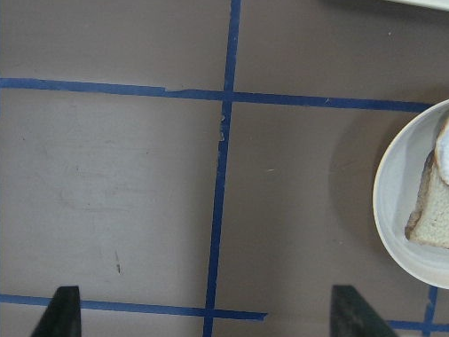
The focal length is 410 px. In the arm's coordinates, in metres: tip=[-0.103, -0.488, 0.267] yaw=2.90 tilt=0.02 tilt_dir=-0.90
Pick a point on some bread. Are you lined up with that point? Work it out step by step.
Bread: at (429, 226)
Where the gripper would land: (188, 177)
Error right in the image ≈ 0.242 m
Error up in the image ≈ -0.052 m
Image right, in the arm's axes = (cos(yaw), sin(yaw)) = (cos(2.90), sin(2.90)) = (-0.971, 0.239)
Image up, in the arm's axes = (-sin(yaw), cos(yaw)) = (-0.239, -0.971)
Move = error right × image right + error up × image up = 0.242 × (-0.971, 0.239) + (-0.052) × (-0.239, -0.971) = (-0.223, 0.108) m
Goal = tip + move = (-0.103, -0.488) + (-0.223, 0.108) = (-0.326, -0.380) m
Distance to move = √((-0.223)² + 0.108²) = 0.248 m
Lined up (within 0.02 m)? 0.248 ≥ 0.02, so no
